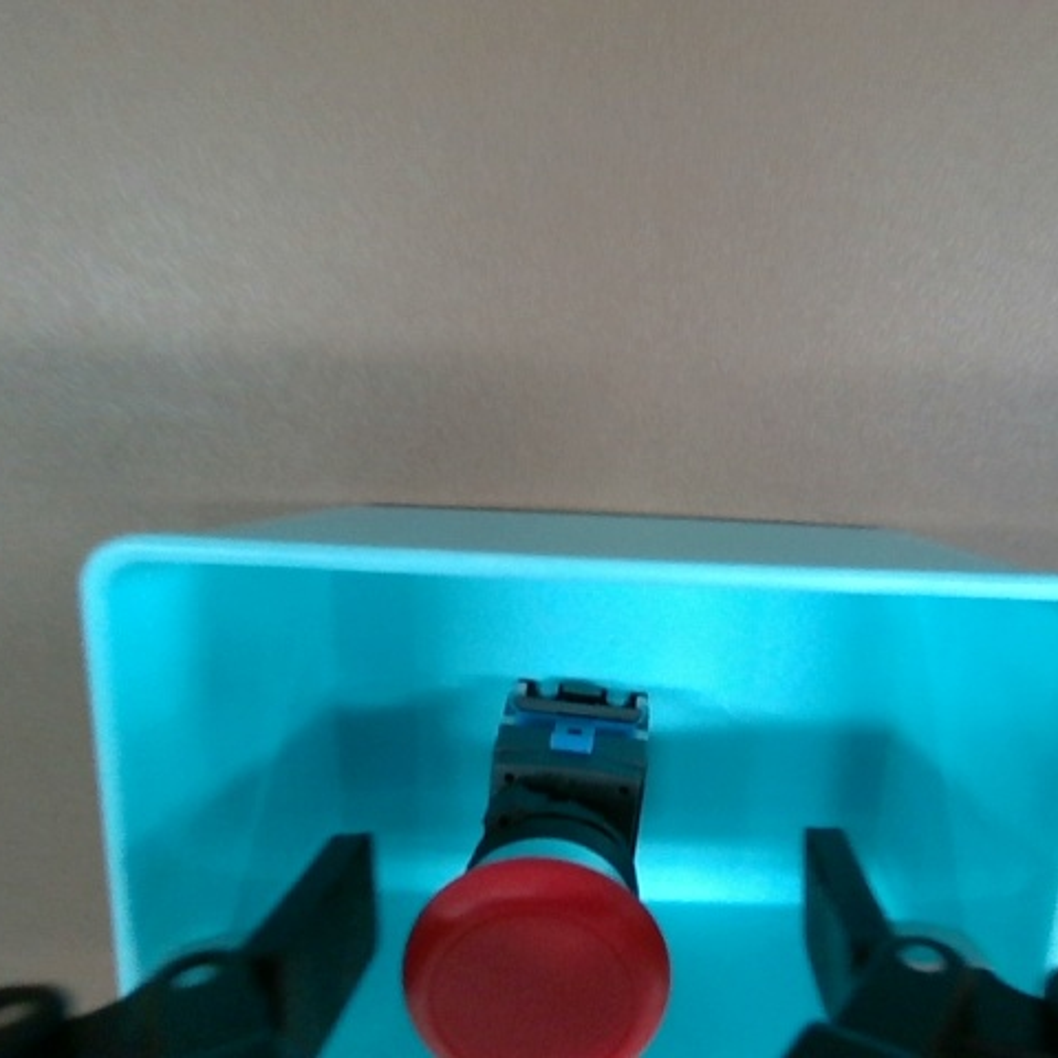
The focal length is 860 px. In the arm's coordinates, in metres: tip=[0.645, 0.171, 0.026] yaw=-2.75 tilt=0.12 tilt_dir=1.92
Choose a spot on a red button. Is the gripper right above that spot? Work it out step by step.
Red button: pixel (536, 981)
Going straight down, the gripper lands at: (592, 861)
Gap right in the image ≈ -0.004 m
Gap up in the image ≈ 0.010 m (as if seen from straight overhead; perspective puts the point's pixel below the landing spot)
Image right, in the arm's axes = (cos(yaw), sin(yaw)) = (cos(-2.75), sin(-2.75)) = (-0.924, -0.382)
Image up, in the arm's axes = (-sin(yaw), cos(yaw)) = (0.382, -0.924)
Move = gap right × image right + gap up × image up = -0.004 × (-0.924, -0.382) + 0.010 × (0.382, -0.924) = (0.008, -0.008) m
New position = tip + move = (0.645, 0.171) + (0.008, -0.008) = (0.653, 0.163) m
Length of the move = √(0.008² + (-0.008)²) = 0.011 m
Lined up (within 0.02 m)? 0.011 < 0.02, so yes
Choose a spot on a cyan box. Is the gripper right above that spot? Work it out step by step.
Cyan box: pixel (177, 728)
Going straight down, the gripper lands at: (592, 861)
Gap right in the image ≈ -0.062 m
Gap up in the image ≈ 0.039 m
Image right, in the arm's axes = (cos(yaw), sin(yaw)) = (cos(-2.75), sin(-2.75)) = (-0.924, -0.382)
Image up, in the arm's axes = (-sin(yaw), cos(yaw)) = (0.382, -0.924)
Move = gap right × image right + gap up × image up = -0.062 × (-0.924, -0.382) + 0.039 × (0.382, -0.924) = (0.072, -0.012) m
New position = tip + move = (0.645, 0.171) + (0.072, -0.012) = (0.717, 0.159) m
Length of the move = √(0.072² + (-0.012)²) = 0.073 m
Lined up (within 0.02 m)? 0.073 ≥ 0.02, so no
